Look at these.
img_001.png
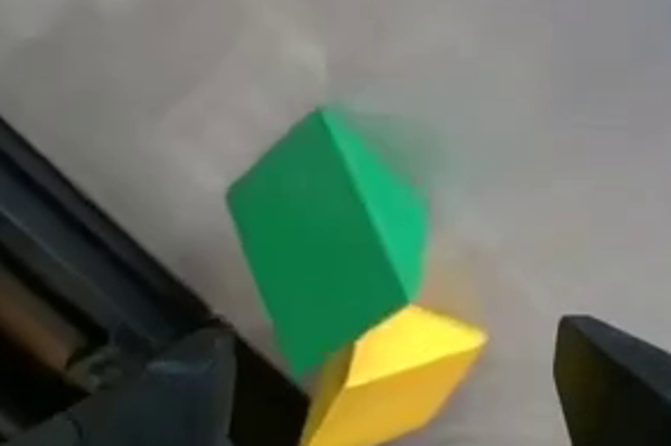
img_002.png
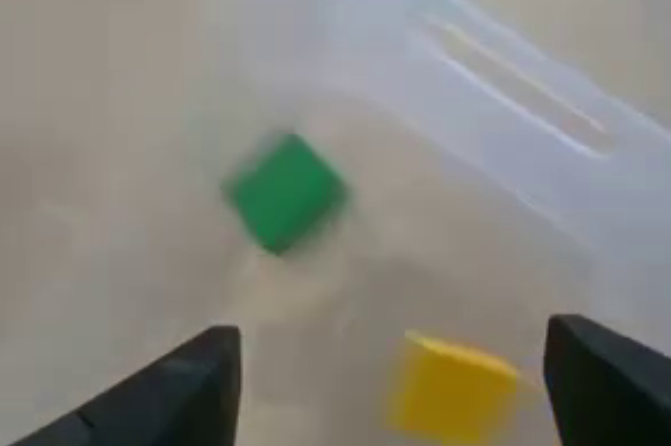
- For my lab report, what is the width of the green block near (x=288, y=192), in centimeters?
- 3 cm
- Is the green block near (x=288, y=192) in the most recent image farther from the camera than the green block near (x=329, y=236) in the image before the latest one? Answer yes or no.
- yes
